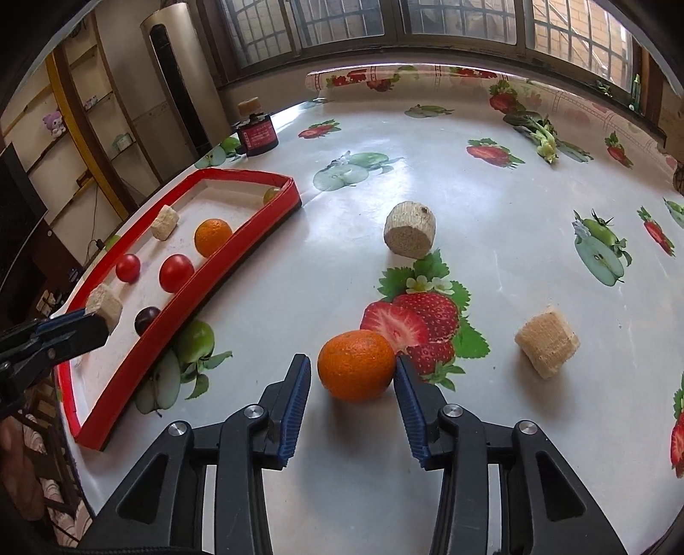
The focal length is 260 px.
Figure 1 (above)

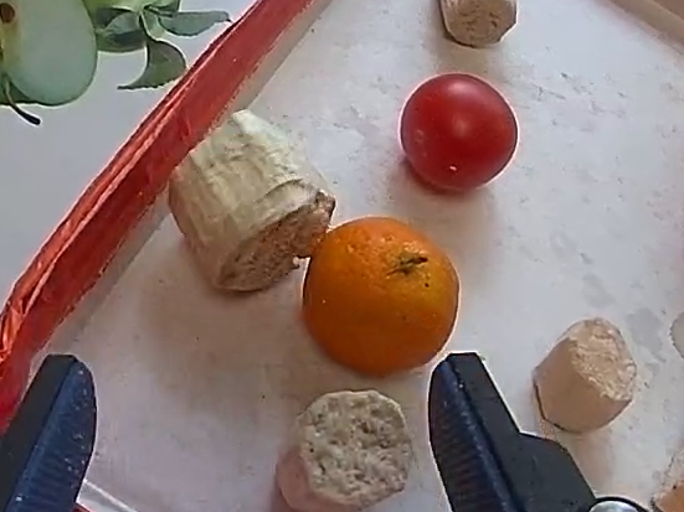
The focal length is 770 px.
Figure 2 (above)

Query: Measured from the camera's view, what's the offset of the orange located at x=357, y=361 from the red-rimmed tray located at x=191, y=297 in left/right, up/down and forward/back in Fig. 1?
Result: 11.6 centimetres to the right, 2.5 centimetres down, 5.8 centimetres back
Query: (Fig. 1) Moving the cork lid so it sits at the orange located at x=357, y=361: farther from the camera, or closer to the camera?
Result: Closer
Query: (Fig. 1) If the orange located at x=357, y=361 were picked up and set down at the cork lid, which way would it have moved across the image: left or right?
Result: Left
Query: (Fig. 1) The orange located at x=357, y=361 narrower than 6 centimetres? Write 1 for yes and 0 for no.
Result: 1
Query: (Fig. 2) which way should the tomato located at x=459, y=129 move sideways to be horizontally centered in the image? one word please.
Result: Left
